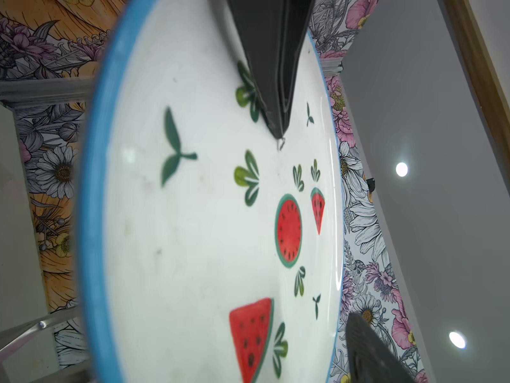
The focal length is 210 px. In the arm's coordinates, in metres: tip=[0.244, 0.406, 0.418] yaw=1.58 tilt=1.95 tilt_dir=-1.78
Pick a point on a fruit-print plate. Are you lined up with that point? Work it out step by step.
Fruit-print plate: at (210, 236)
Spot straight below the gripper: (257, 336)
Error right in the picture ≈ -0.011 m
Error up in the picture ≈ -0.049 m, after correcting for the viewing angle (in raw pixels, the point is above the landing spot)
Picture right, in the arm's axes = (cos(yaw), sin(yaw)) = (cos(1.58), sin(1.58)) = (-0.009, 1.000)
Picture up, in the arm's axes = (-sin(yaw), cos(yaw)) = (-1.000, -0.009)
Move = error right × picture right + error up × picture up = -0.011 × (-0.009, 1.000) + (-0.049) × (-1.000, -0.009) = (0.049, -0.011) m
Goal = tip + move = (0.244, 0.406) + (0.049, -0.011) = (0.293, 0.395) m
Length of the move = √(0.049² + (-0.011)²) = 0.050 m
Lined up (within 0.02 m)? 0.050 ≥ 0.02, so no
